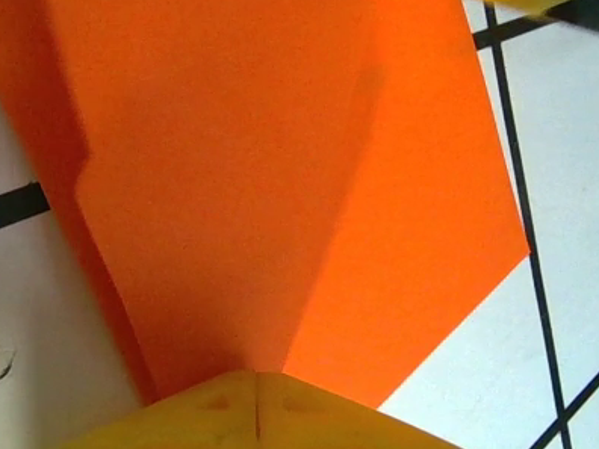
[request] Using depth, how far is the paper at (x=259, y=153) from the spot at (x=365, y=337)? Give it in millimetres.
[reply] 42 mm.
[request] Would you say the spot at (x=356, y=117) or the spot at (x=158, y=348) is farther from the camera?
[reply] The spot at (x=356, y=117).
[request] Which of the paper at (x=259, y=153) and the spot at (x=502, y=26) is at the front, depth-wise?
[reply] The paper at (x=259, y=153).
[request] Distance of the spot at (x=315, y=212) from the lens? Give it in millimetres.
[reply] 104 mm.
